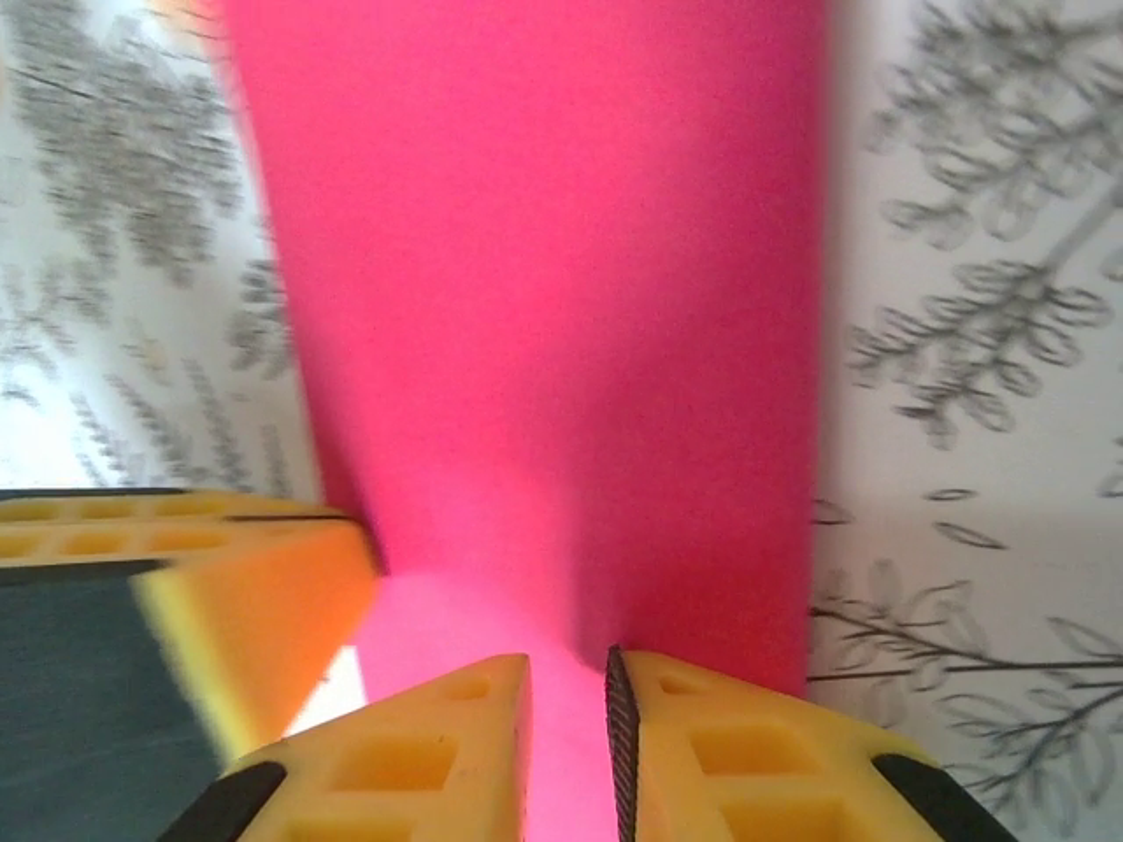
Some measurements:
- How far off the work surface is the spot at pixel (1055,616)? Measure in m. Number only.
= 0.000
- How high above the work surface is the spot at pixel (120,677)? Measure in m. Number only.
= 0.046
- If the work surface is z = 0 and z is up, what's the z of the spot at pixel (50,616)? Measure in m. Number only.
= 0.049
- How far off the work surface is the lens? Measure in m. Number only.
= 0.070
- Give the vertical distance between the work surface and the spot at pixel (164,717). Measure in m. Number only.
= 0.043
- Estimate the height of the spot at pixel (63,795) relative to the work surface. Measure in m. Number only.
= 0.054
